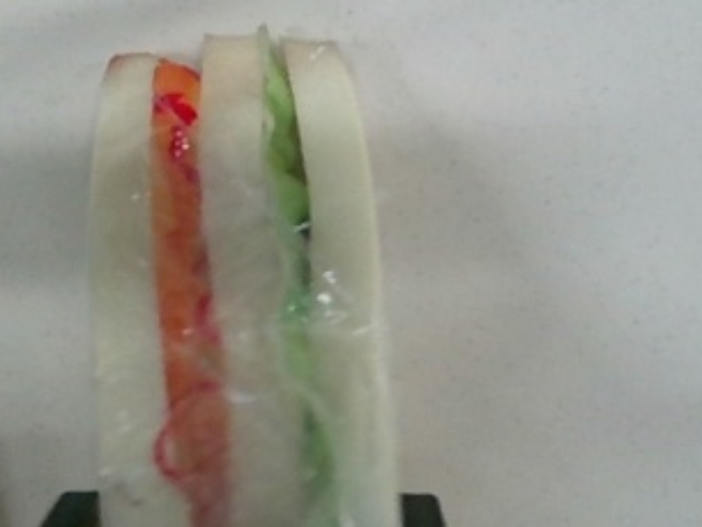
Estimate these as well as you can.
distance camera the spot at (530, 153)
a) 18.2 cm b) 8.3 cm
a
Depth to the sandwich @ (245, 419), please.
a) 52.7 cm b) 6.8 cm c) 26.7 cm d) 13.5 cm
d
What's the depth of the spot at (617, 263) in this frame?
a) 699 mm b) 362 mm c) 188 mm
c
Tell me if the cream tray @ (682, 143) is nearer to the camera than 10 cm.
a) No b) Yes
a
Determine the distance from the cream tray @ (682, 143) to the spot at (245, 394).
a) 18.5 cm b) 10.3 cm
b
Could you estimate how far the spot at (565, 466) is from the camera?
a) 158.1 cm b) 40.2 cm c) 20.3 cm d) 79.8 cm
c
